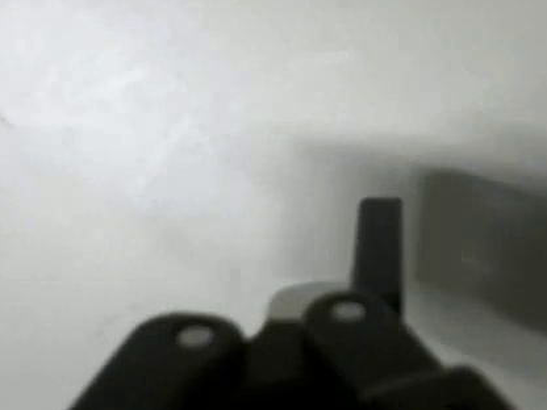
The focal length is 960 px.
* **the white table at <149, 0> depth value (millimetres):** 182
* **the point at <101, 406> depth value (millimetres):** 107
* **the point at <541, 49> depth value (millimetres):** 173
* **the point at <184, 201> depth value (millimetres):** 191
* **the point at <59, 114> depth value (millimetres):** 191
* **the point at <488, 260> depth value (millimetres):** 184
